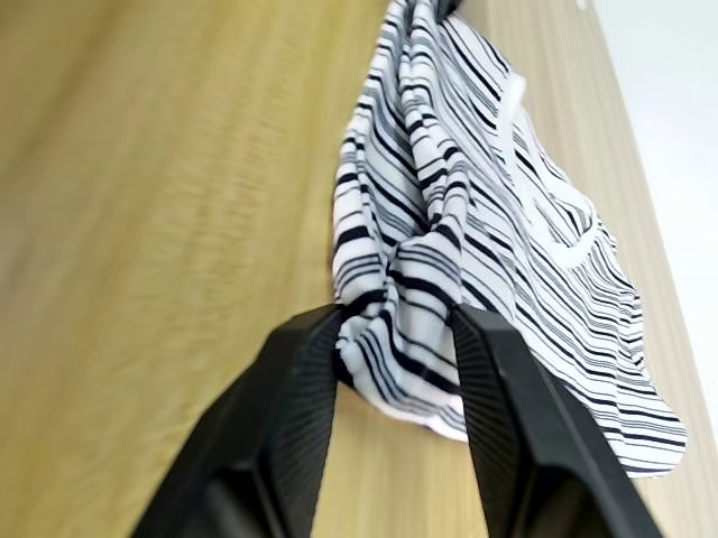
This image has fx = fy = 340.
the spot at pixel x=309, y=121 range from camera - 0.142 m.
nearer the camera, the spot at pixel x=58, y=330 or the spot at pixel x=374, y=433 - The spot at pixel x=58, y=330.
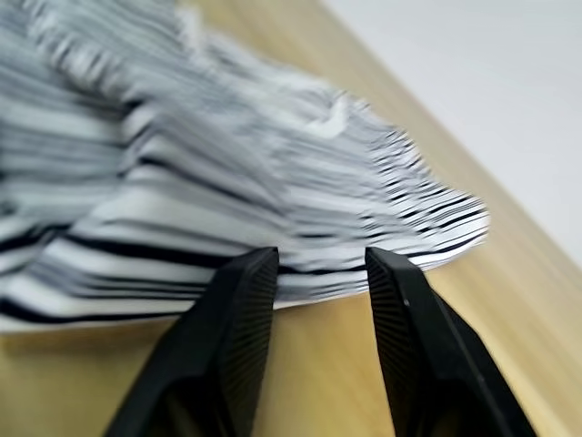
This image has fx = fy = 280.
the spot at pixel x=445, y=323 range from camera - 0.060 m.
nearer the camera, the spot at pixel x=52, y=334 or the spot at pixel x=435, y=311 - The spot at pixel x=435, y=311.
